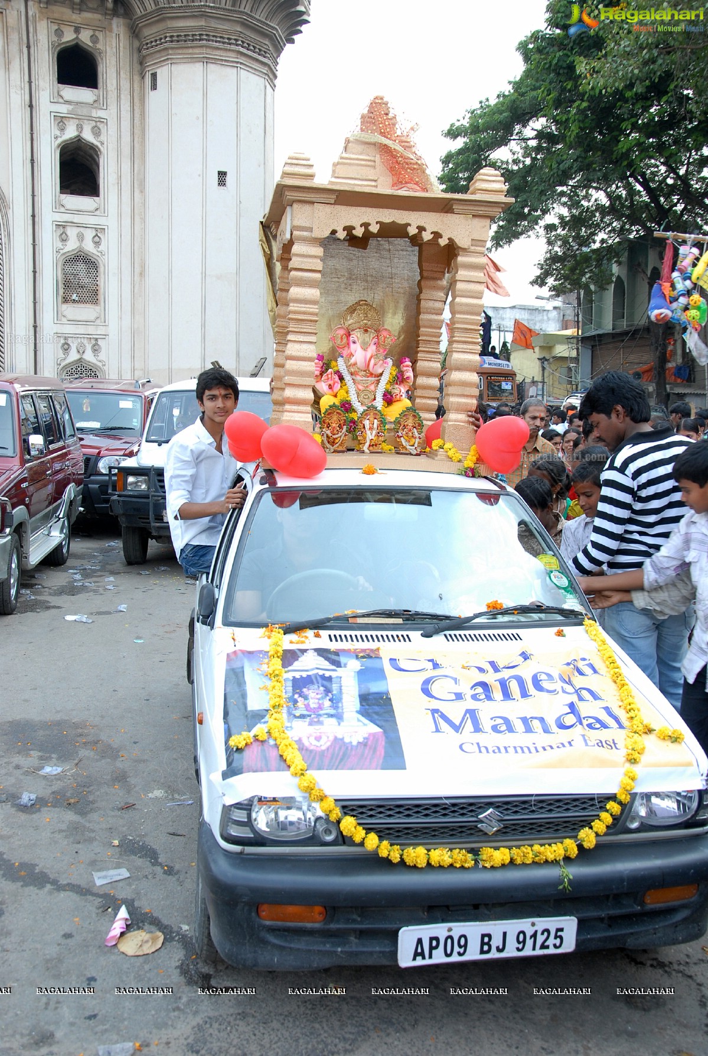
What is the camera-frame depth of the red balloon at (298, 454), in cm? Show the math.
Opposite edges: (262, 452), (325, 452)
Actual span parallel to the image plane ~ 29.3 cm
Span in pixels = 325 - 262 = 63 px
Focal length ~ 840 px
Depth = focal length * actual span / span in pixels = 840 * 29.3 / 63 = 390.7 cm
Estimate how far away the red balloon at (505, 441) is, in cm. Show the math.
Opposite edges: (504, 416), (504, 474)
Actual span parallel to the image plane ~ 29.1 cm
Span in pixels = 474 - 416 = 58 px
Depth = focal length * actual span / span in pixels = 840 * 29.1 / 58 = 421.4 cm
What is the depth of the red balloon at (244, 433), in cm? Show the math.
Opposite edges: (246, 411), (246, 462)
Actual span parallel to the image plane ~ 26.5 cm
Span in pixels = 462 - 411 = 51 px
Depth = focal length * actual span / span in pixels = 840 * 26.5 / 51 = 436.5 cm
